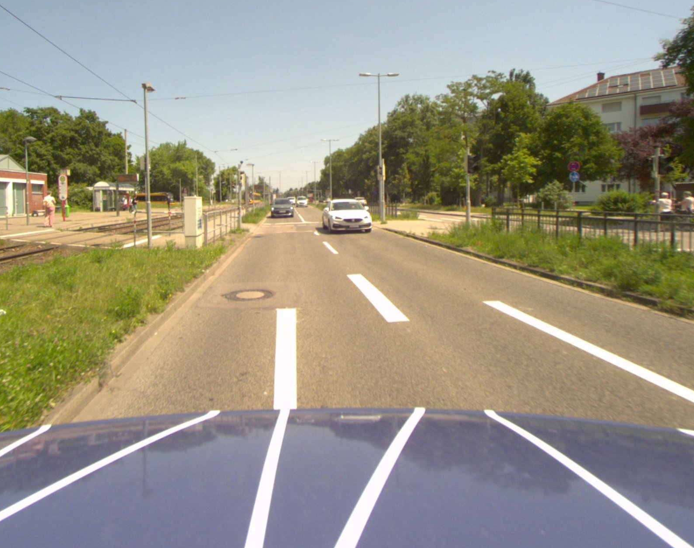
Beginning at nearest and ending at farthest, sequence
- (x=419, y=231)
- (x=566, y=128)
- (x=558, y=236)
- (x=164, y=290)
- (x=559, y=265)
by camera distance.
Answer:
(x=164, y=290) < (x=559, y=265) < (x=558, y=236) < (x=419, y=231) < (x=566, y=128)

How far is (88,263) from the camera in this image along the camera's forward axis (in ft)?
23.8

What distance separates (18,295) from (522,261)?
8525 millimetres

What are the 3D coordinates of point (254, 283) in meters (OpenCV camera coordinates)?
(-1.90, 0.18, 7.88)

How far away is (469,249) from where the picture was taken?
10.4 metres

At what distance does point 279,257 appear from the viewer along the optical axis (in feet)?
33.0

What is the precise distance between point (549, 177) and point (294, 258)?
35622mm

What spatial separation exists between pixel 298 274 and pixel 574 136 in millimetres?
37241

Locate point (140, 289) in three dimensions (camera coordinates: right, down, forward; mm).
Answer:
(-3216, 254, 5853)

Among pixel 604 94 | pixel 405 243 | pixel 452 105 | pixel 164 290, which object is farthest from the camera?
pixel 604 94

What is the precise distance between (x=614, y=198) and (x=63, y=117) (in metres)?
67.0

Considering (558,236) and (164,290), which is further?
(558,236)

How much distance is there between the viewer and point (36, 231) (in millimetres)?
15909

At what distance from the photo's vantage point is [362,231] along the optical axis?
1603 centimetres

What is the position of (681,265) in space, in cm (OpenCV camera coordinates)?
(504, -22, 708)

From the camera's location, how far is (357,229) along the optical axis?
17.0 m

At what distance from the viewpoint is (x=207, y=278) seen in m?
7.69

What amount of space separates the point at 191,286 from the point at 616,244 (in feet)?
25.6

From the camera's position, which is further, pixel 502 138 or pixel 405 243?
pixel 502 138

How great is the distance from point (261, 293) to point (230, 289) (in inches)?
28.9

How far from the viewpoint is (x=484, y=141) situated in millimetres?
44870

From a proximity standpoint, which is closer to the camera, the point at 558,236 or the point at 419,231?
the point at 558,236

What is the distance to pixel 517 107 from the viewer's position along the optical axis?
4544 centimetres
